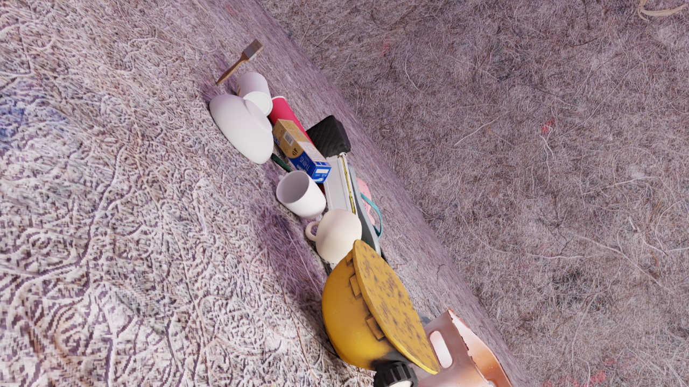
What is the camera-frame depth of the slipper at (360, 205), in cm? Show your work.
Edge pixels: (348, 163), (381, 255)
Real size parallel to the image plane ≈ 25.5 cm
Size in the image = √((381 − 348)² + (255 − 163)²) = 98 px
Focal length ≈ 490 px
Distance = focal length × real size ÷ size in the image = 490 × 25.5 ÷ 98 = 127.5 cm
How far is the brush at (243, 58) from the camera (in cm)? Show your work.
Edge pixels: (216, 83), (260, 42)
Real size parallel to the image plane ≈ 14.4 cm
Size in the image = √((260 − 216)² + (83 − 42)²) = 60 px
Distance = focal length × real size ÷ size in the image = 490 × 14.4 ÷ 60 = 117.6 cm
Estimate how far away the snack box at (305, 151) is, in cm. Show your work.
Edge pixels: (275, 123), (325, 180)
Real size parallel to the image plane ≈ 19.3 cm
Size in the image = √((325 − 275)² + (180 − 123)²) = 76 px
Distance = focal length × real size ÷ size in the image = 490 × 19.3 ÷ 76 = 124.4 cm
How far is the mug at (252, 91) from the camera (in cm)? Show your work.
Edge pixels: (236, 80), (272, 106)
Real size parallel to the image plane ≈ 11.2 cm
Size in the image = √((272 − 236)² + (106 − 80)²) = 44 px
Distance = focal length × real size ÷ size in the image = 490 × 11.2 ÷ 44 = 124.7 cm
